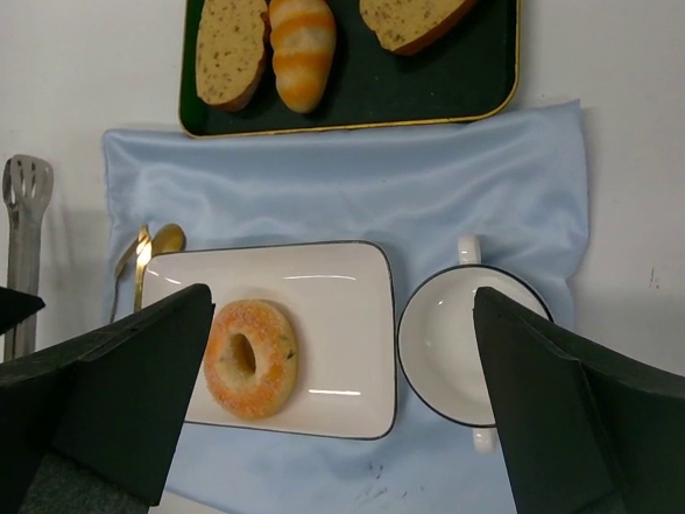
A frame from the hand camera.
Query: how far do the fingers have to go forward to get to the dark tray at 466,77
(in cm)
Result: Around 24.9 cm.
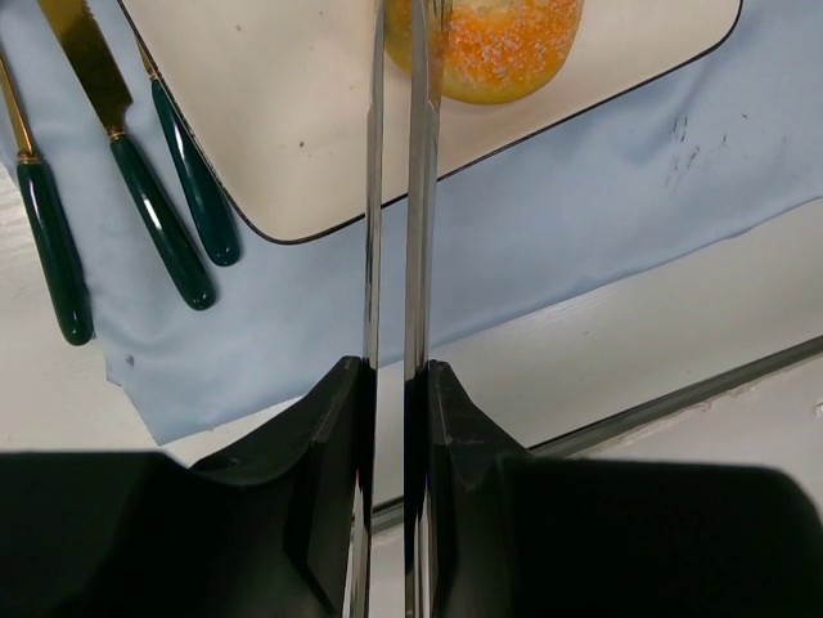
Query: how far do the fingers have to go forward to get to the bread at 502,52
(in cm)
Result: Around 11.6 cm.
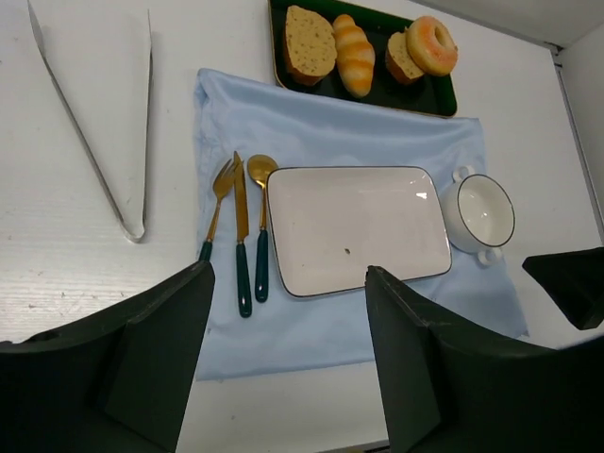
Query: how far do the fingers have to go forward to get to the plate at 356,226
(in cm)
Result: Around 22.4 cm.
